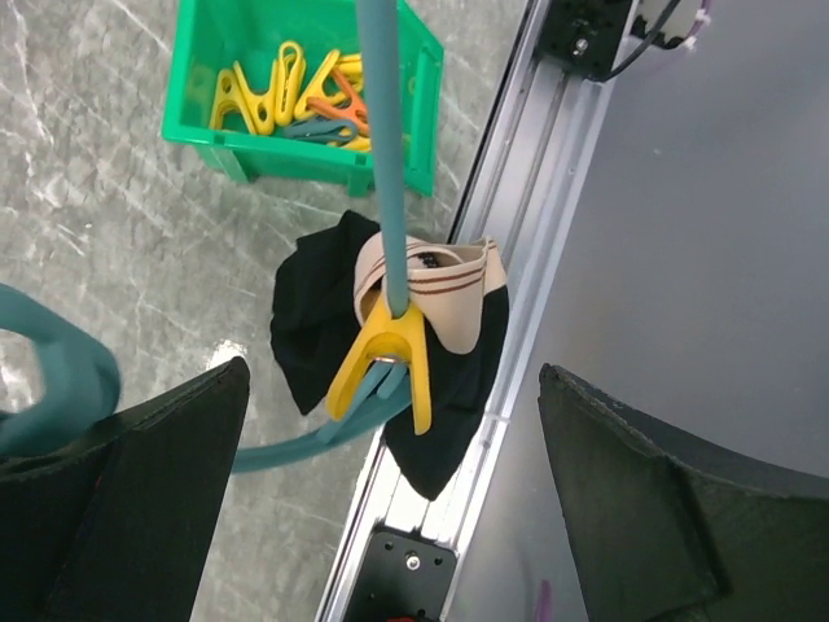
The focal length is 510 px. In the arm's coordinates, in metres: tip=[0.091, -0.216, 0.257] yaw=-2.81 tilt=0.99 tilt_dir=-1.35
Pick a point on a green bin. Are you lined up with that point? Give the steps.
Green bin: at (220, 33)
Where the gripper would land, going straight down: (355, 368)
Gap right in the image ≈ -0.103 m
Gap up in the image ≈ 0.236 m
Image right, in the arm's axes = (cos(yaw), sin(yaw)) = (cos(-2.81), sin(-2.81)) = (-0.946, -0.326)
Image up, in the arm's axes = (-sin(yaw), cos(yaw)) = (0.326, -0.946)
Move = gap right × image right + gap up × image up = -0.103 × (-0.946, -0.326) + 0.236 × (0.326, -0.946) = (0.174, -0.190) m
Target = tip + move = (0.091, -0.216) + (0.174, -0.190) = (0.265, -0.406) m
Length of the move = √(0.174² + (-0.190)²) = 0.258 m
Lined up (within 0.02 m)? 0.258 ≥ 0.02, so no
